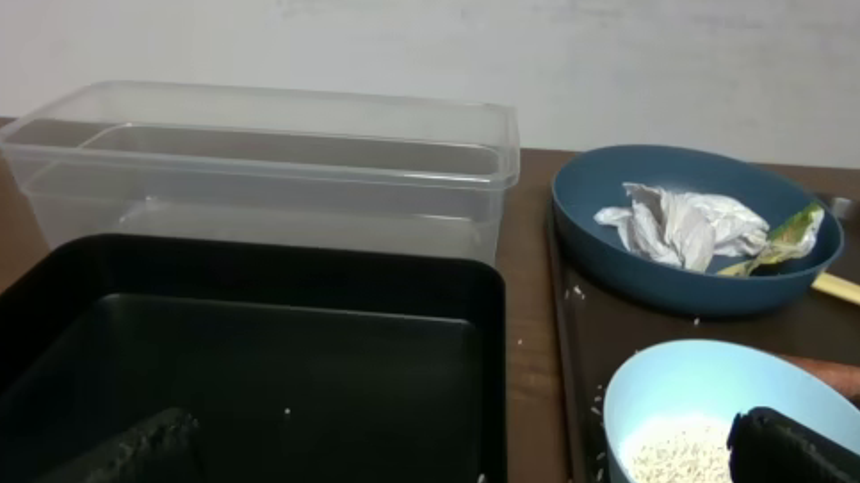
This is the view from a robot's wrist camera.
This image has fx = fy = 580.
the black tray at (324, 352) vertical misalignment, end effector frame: Down: 0.136 m.
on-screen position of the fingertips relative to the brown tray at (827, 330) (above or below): Below.
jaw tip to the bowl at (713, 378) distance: 0.235 m.
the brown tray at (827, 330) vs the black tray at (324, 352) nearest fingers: The black tray.
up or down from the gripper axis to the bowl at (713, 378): Down.
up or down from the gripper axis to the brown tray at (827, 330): Down.
